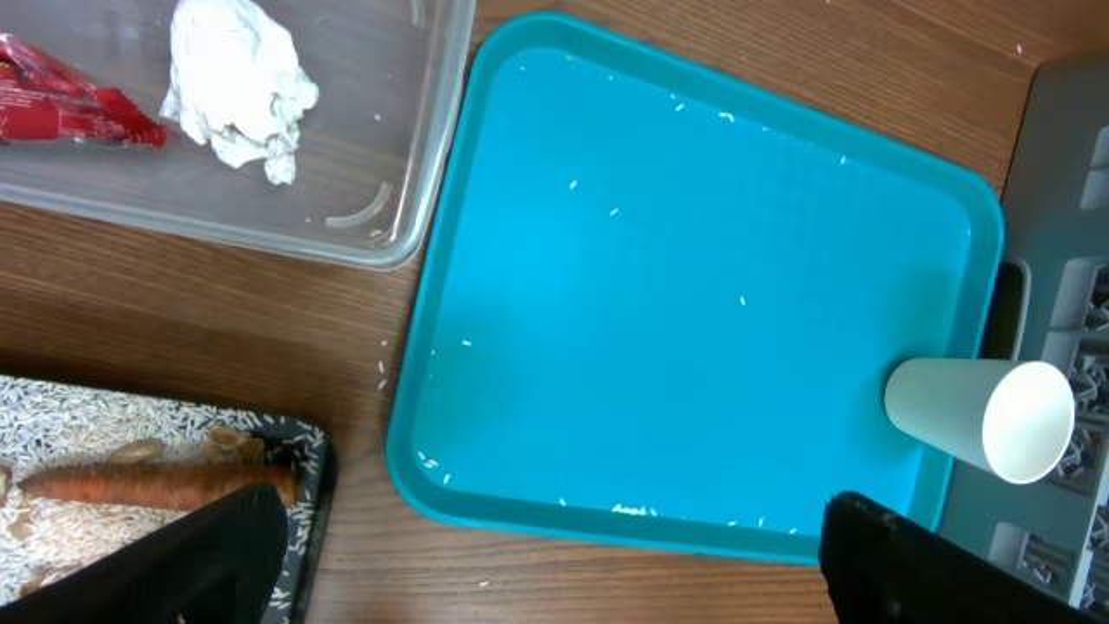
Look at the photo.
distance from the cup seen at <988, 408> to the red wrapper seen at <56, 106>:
20.2 inches
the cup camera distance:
13.2 inches
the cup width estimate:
2.6 inches
